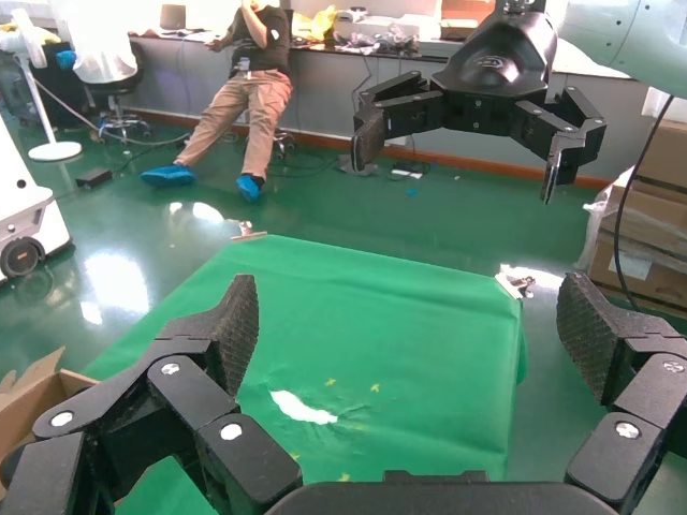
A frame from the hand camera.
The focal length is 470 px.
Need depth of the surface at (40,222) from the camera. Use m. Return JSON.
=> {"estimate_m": 2.25}
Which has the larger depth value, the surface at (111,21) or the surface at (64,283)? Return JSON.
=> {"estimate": "surface at (111,21)"}
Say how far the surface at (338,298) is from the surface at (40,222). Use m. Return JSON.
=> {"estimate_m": 2.00}
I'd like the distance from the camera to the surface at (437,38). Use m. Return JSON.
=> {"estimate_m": 2.87}
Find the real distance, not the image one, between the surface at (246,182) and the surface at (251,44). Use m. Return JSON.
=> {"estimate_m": 0.93}
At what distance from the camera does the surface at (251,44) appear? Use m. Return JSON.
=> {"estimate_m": 2.99}
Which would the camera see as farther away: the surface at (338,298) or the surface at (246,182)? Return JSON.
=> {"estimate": "surface at (246,182)"}
